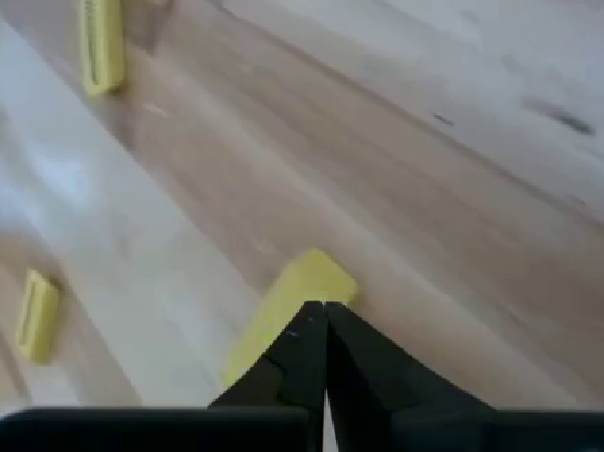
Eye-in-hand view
[INFO] the yellow eraser at (37, 319) real width: 0.9 inches.
[INFO] the yellow block at (314, 278) compared to the yellow eraser at (37, 319), nearer: The yellow block.
[INFO] measured distance the yellow block at (314, 278) to the yellow eraser at (37, 319): 7.3 inches.
